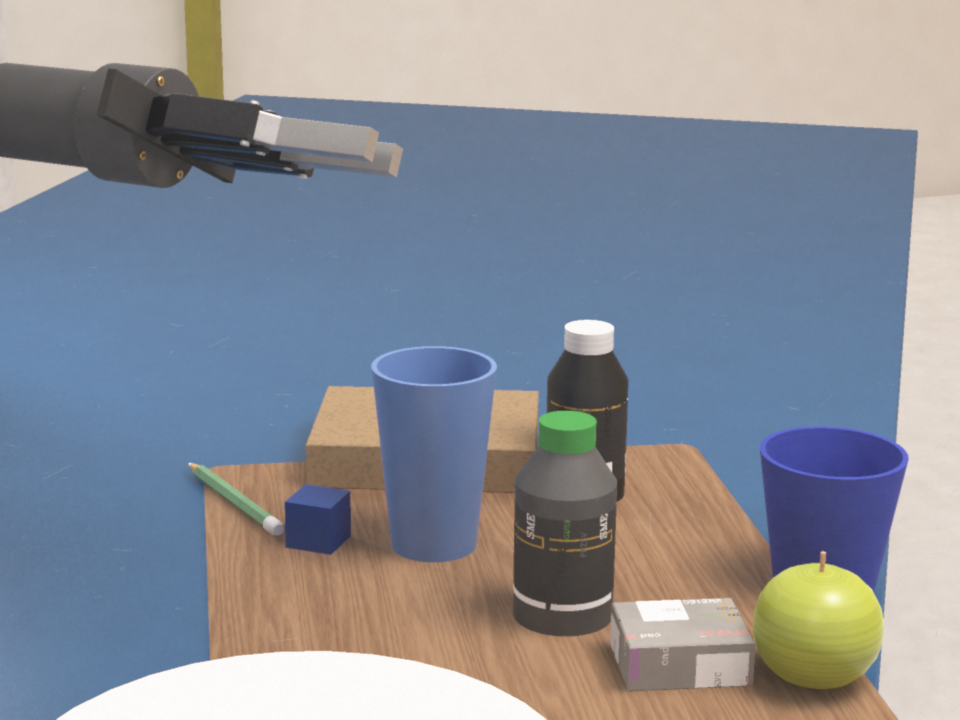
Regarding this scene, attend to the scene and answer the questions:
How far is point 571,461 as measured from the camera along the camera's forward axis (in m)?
0.951

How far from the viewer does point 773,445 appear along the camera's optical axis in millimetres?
1031

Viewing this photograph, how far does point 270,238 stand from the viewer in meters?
1.762

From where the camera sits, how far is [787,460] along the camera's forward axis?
3.415 ft

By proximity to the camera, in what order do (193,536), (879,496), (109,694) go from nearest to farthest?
1. (109,694)
2. (879,496)
3. (193,536)

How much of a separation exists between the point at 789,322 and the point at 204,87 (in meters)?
2.791

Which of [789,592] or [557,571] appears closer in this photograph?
[789,592]

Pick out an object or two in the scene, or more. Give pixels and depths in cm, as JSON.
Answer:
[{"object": "cube", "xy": [318, 519], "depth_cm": 106.2}, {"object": "bottle", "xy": [564, 531], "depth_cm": 95.1}]

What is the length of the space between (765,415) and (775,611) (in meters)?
0.415

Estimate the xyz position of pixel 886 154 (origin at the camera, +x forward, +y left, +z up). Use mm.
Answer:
(2160, -479, 242)

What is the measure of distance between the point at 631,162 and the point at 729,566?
3.626 ft

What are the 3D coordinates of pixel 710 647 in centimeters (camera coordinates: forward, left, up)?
(91.0, -11.4, -14.3)

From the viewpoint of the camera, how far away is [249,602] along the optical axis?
1006 mm

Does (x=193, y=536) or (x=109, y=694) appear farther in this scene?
(x=193, y=536)

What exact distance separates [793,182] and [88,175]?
774 millimetres

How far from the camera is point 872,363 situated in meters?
1.416

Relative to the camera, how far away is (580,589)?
3.158ft

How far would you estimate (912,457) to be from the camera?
3.170 metres
